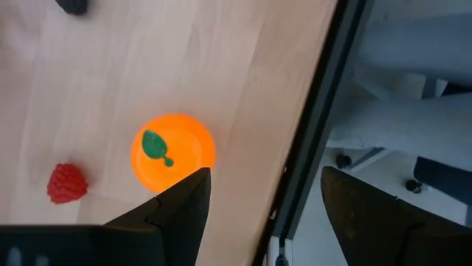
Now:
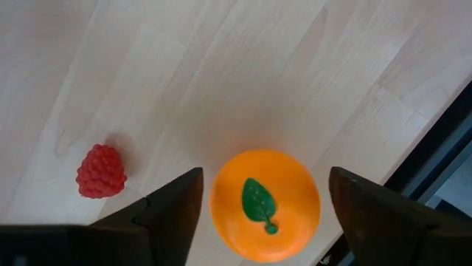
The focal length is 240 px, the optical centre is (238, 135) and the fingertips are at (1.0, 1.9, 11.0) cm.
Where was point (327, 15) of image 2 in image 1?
[198, 30]
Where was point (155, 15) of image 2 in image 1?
[79, 61]
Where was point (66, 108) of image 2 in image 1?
[30, 143]
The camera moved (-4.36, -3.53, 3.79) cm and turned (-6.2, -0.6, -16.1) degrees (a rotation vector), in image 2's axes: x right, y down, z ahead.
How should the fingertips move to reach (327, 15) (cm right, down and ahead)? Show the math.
Same point in image 1: (198, 30)
Lens distortion: small
Without the rotation = (198, 30) rotated by (6.2, 0.6, 16.1) degrees = (234, -9)
Disparity in x = 234 - 327 = -93 px
Pixels from centre = 234 - 238 = -4 px
Depth = (focal length · move right - pixels from centre · move ahead) / disparity = (240 · (-4.36) - (-4) · 3.79) / (-93) = (-1046.4 - (-15.16)) / (-93) = -1031.24 / (-93) = 11.1 cm
Right of the camera = (x - centre x) · depth / focal length = (327 - 238) · 11.1 / 240 = 4.1 cm
Down from the camera = (y - centre y) · depth / focal length = (15 - 135) · 11.1 / 240 = -5.5 cm
Offset = (right, down, depth) - fingertips = (4.1, -5.5, 11.1) - (1.0, 1.9, 11.0) = (3.1, -7.4, 0.1) cm
Between the fingers? no
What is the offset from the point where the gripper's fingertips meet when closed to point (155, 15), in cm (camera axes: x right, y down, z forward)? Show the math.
Same point in image 1: (79, 61)
Lens distortion: small
Without the rotation = (79, 61) rotated by (6.2, 0.6, 16.1) degrees = (106, -11)
Disparity in x = 106 - 155 = -49 px
Pixels from centre = 106 - 238 = -132 px
Depth = (focal length · move right - pixels from centre · move ahead) / disparity = (240 · (-4.36) - (-132) · 3.79) / (-49) = (-1046.4 - (-500.28)) / (-49) = -546.12 / (-49) = 11.1 cm
Right of the camera = (x - centre x) · depth / focal length = (155 - 238) · 11.1 / 240 = -3.8 cm
Down from the camera = (y - centre y) · depth / focal length = (15 - 135) · 11.1 / 240 = -5.5 cm
Offset = (right, down, depth) - fingertips = (-3.8, -5.5, 11.1) - (1.0, 1.9, 11.0) = (-4.8, -7.4, 0.1) cm
Between the fingers? no
